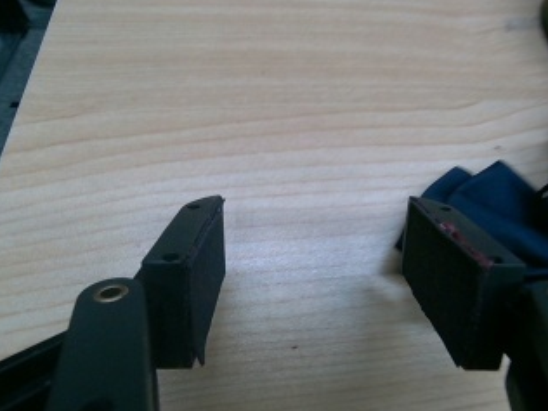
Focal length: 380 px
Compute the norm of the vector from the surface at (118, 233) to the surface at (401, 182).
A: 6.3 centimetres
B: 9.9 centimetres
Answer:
B
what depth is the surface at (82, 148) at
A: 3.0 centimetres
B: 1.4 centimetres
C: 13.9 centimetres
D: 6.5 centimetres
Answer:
C
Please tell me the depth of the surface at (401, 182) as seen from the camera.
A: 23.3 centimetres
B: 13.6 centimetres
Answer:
B
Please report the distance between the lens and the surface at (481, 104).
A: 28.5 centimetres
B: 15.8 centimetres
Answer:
B
